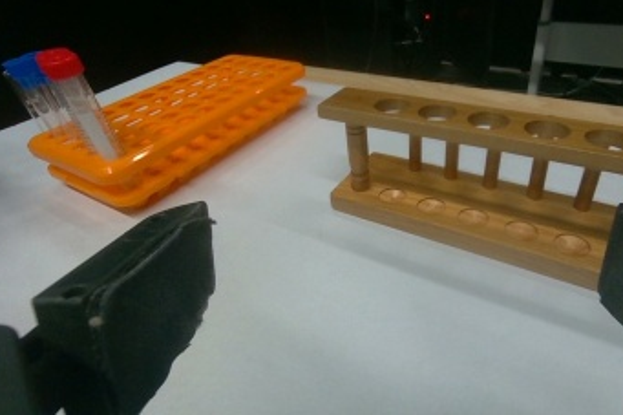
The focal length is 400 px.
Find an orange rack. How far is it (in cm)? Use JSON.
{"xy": [183, 121], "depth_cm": 34.8}
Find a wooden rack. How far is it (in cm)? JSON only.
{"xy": [536, 227], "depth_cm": 24.7}
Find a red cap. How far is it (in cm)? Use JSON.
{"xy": [59, 63], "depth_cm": 24.7}
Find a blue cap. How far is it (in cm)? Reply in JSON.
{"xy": [22, 68], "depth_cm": 28.2}
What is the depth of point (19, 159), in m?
0.413
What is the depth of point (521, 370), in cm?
19.2
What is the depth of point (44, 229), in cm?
31.2
